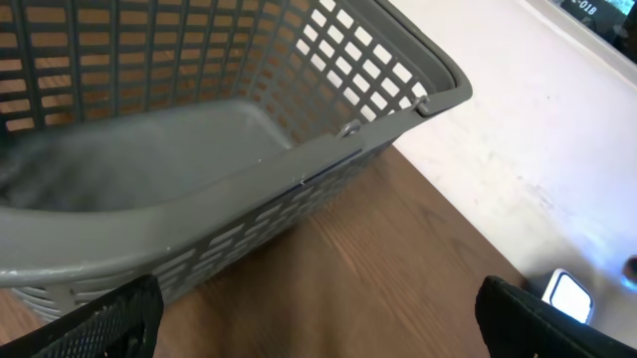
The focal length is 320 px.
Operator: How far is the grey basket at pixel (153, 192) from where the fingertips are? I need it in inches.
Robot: Around 13.2 inches to the grey basket at pixel (153, 192).
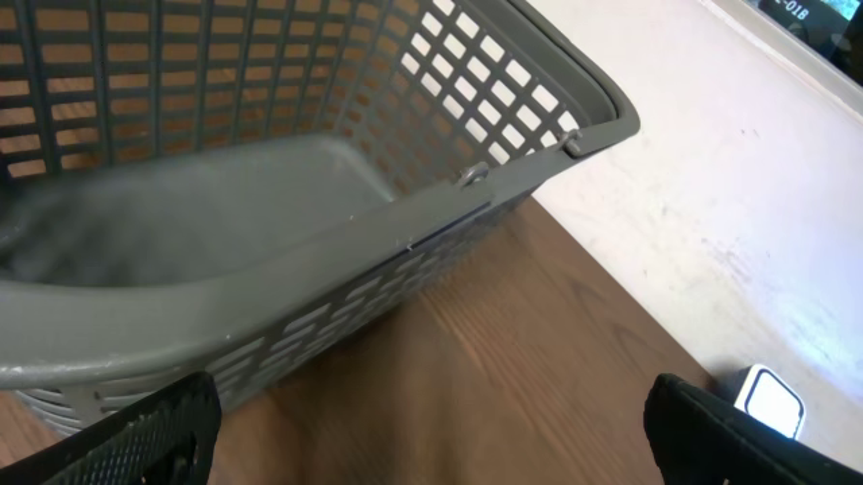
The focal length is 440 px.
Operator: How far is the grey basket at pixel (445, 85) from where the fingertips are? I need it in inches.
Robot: Around 15.4 inches to the grey basket at pixel (445, 85).
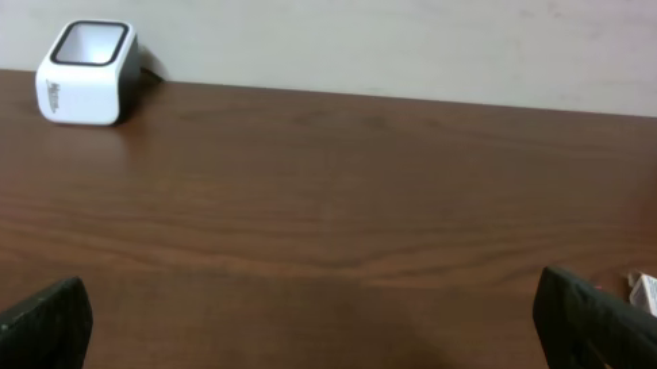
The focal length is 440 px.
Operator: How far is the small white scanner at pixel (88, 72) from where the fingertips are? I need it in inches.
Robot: Around 17.3 inches to the small white scanner at pixel (88, 72).
